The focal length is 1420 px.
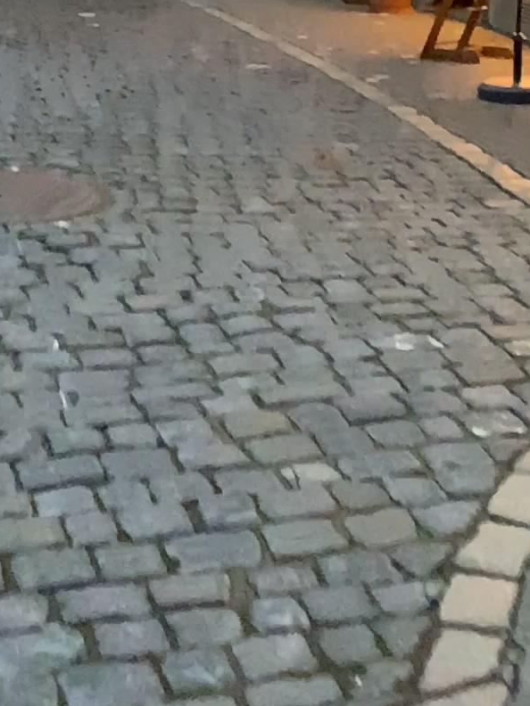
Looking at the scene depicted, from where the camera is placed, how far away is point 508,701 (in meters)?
2.31

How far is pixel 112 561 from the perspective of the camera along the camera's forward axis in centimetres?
271

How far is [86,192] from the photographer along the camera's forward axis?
16.3ft

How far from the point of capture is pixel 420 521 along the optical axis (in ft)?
9.54

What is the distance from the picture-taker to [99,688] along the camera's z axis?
7.67 feet

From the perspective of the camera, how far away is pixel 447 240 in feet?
15.4

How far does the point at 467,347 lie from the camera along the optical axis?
3823mm

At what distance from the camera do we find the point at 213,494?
299cm

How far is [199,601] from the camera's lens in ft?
8.51
